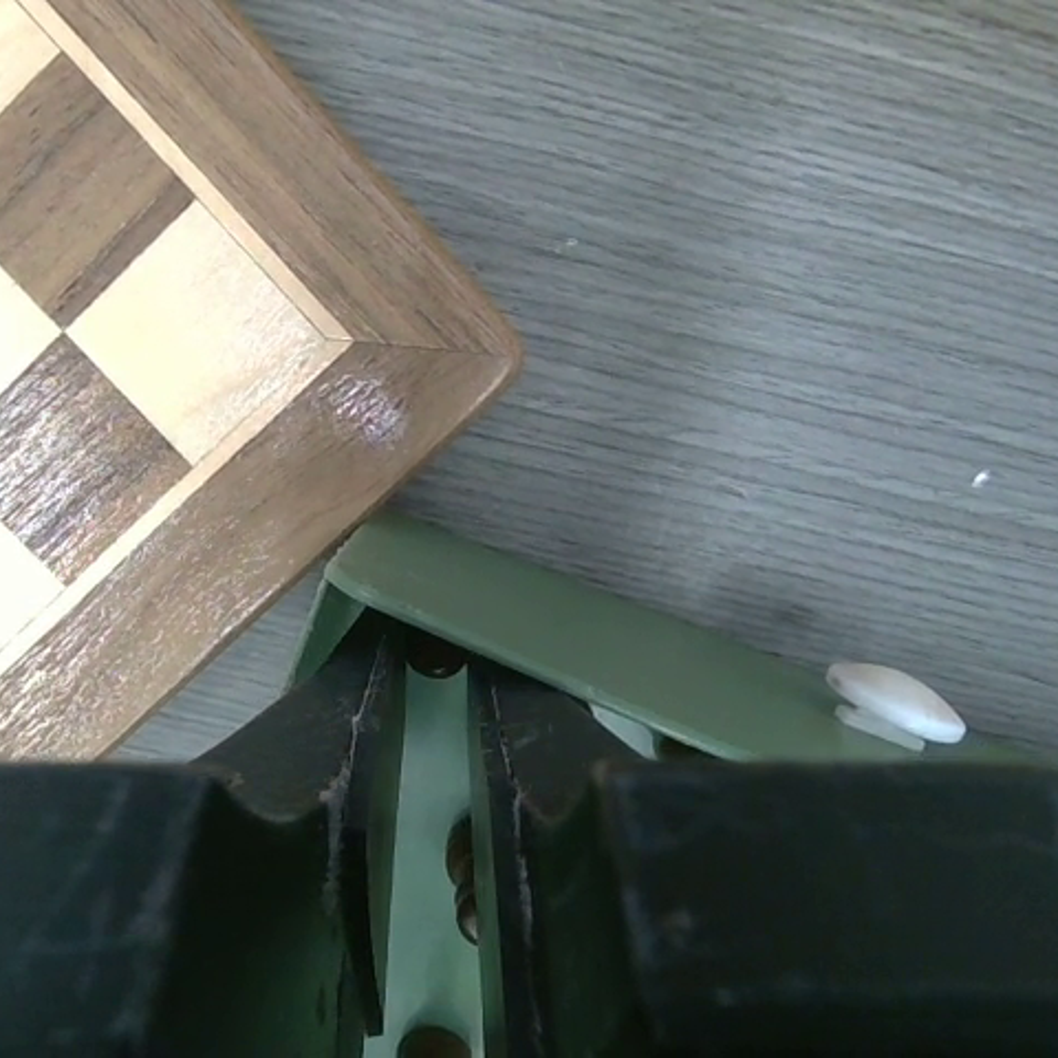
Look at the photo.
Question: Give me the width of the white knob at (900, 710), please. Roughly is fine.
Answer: 10 mm

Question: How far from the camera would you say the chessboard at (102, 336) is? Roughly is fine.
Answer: 139 mm

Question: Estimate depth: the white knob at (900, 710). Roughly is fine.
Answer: 130 mm

